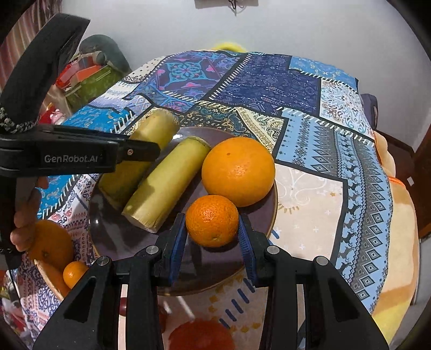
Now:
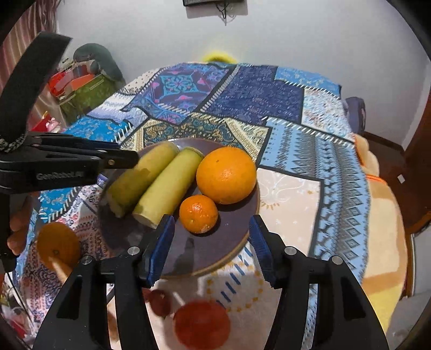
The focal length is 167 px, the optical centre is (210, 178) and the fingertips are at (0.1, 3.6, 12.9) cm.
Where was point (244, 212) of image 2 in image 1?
[258, 216]
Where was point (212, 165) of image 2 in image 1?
[222, 159]
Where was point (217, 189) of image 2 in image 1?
[228, 187]
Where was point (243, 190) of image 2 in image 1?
[260, 190]
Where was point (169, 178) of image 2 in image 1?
[168, 171]
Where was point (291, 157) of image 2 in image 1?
[310, 152]
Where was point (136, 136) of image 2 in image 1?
[137, 125]
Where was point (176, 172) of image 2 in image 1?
[177, 165]
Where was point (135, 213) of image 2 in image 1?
[126, 212]
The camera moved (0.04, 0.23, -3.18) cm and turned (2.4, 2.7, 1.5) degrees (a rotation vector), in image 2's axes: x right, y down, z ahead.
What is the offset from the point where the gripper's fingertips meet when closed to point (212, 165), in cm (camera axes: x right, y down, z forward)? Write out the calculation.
In image 1: (222, 159)
Lens distortion: small
Corrected for the turn = (222, 159) rotated by (-2.4, -2.7, -1.5) degrees = (214, 166)
Disparity in x = 214 - 212 = 2 px, too small to triangulate
Depth by eye ≈ 16.3 cm
Right of the camera = (x - centre x) · depth / focal length = (212 - 210) · 16.3 / 167 = 0.2 cm
Down from the camera = (y - centre y) · depth / focal length = (165 - 178) · 16.3 / 167 = -1.3 cm
From the fingertips = (right, down, depth) - fingertips = (0.2, -1.3, 16.3) - (0.1, 3.6, 12.9) = (0.1, -4.9, 3.4) cm
Between the fingers? no
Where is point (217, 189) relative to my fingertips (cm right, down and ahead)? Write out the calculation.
In image 1: (228, 187)
Lens distortion: small
Corrected for the turn = (228, 187) rotated by (-2.4, -2.7, -1.5) degrees = (220, 194)
Disparity in y = 194 - 189 = 5 px, too small to triangulate
Depth by eye ≈ 15.7 cm
Right of the camera = (x - centre x) · depth / focal length = (217 - 210) · 15.7 / 167 = 0.7 cm
Down from the camera = (y - centre y) · depth / focal length = (189 - 178) · 15.7 / 167 = 1.0 cm
From the fingertips = (right, down, depth) - fingertips = (0.7, 1.0, 15.7) - (0.1, 3.6, 12.9) = (0.6, -2.6, 2.8) cm
Between the fingers? no
